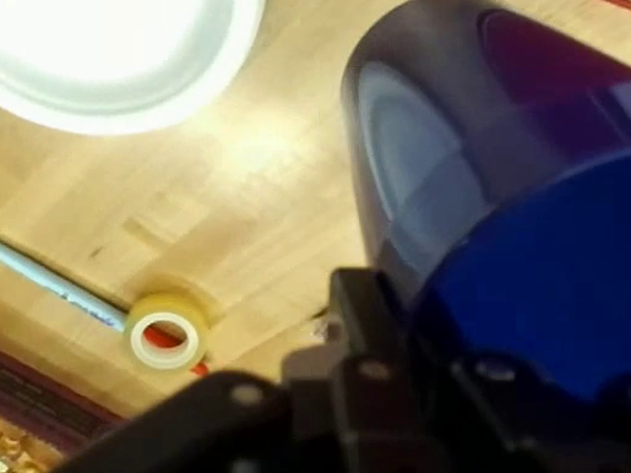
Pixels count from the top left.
Can you tell how much farther the camera is from the spot at column 196, row 97 than from the blue cup at column 540, row 99, in cm?
20.0cm

What's the extra depth of the spot at column 88, row 105 beyond the spot at column 401, row 420, in cm?
26.2cm

What's the camera depth reading for the spot at column 439, row 262, in cm?
14.7cm

What distance separates the spot at column 208, row 365 from the camera, in cm?
51.8cm

Give me the range from the camera to the spot at column 425, row 451. I need it in cm.
10.3cm

